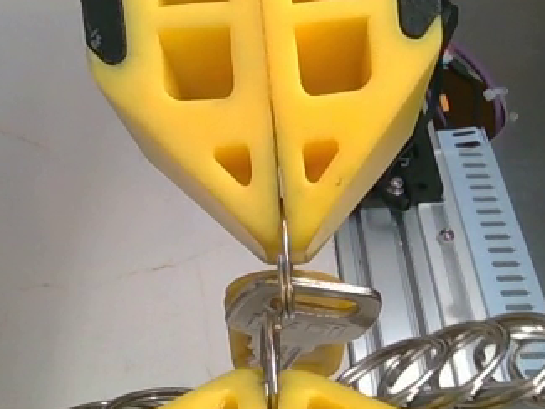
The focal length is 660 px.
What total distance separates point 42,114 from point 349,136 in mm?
487

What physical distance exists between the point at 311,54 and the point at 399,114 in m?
0.015

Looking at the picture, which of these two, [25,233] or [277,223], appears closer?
[277,223]

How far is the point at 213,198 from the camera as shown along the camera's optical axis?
94mm

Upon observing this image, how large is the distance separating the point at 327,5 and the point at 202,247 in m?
0.372

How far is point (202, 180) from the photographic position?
0.093 m

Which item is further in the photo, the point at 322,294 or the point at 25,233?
the point at 25,233

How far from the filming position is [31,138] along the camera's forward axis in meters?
0.516

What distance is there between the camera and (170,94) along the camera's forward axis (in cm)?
9.3

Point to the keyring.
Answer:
(280, 264)

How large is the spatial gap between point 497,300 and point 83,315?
0.265 meters

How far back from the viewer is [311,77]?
98mm

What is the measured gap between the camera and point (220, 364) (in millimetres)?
403

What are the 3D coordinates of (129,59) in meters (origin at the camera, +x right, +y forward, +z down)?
(-0.020, 0.091, -0.020)

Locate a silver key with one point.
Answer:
[316,305]

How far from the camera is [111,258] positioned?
44.8 cm

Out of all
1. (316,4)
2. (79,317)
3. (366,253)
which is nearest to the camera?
(316,4)

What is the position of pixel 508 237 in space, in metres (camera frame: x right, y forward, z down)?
(0.164, 0.460, 0.022)

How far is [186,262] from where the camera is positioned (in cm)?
44.7
